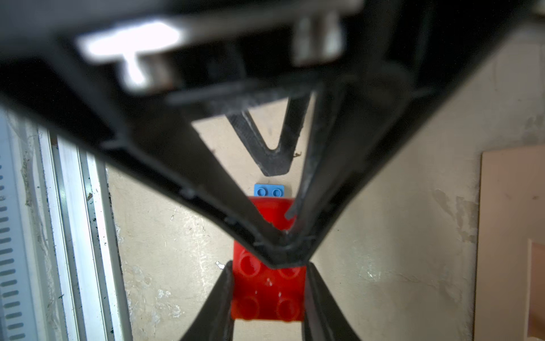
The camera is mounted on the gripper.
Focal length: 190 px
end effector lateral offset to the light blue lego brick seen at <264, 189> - 0.8 cm left
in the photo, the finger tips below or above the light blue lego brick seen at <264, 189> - below
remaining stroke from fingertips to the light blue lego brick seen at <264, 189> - 11.8 cm
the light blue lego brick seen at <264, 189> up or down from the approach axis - down
